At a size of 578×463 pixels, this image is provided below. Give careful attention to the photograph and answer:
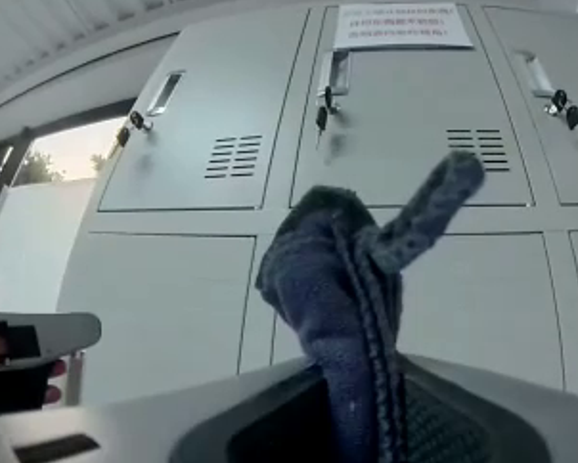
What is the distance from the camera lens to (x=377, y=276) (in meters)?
0.09

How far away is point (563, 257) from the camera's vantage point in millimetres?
200

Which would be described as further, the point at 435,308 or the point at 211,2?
the point at 211,2

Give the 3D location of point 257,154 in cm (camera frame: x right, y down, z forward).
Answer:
(-4.0, -9.2, 34.8)

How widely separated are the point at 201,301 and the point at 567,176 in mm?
418

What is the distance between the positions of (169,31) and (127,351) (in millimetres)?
1747

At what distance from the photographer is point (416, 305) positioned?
0.23m

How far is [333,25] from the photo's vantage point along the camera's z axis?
415 millimetres

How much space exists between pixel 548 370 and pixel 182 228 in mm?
398

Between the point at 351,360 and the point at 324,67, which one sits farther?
the point at 324,67

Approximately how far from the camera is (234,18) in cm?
51.3

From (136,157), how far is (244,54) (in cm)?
23.5

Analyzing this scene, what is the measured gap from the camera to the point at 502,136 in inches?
10.32

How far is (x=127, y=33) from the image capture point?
4.807ft

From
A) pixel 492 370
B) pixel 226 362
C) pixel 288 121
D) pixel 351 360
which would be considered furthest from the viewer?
pixel 288 121

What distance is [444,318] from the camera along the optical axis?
0.22m

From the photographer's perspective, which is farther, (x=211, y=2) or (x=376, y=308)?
(x=211, y=2)

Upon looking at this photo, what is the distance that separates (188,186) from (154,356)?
0.20m

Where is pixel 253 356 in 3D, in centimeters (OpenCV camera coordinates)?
(-3.5, 11.4, 26.3)

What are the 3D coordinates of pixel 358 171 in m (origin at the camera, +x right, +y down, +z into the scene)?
(0.073, -0.065, 0.300)

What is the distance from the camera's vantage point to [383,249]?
87 mm

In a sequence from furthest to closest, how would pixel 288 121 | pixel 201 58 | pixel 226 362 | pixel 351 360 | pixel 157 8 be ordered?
pixel 157 8, pixel 201 58, pixel 288 121, pixel 226 362, pixel 351 360

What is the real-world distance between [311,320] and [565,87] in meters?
0.46
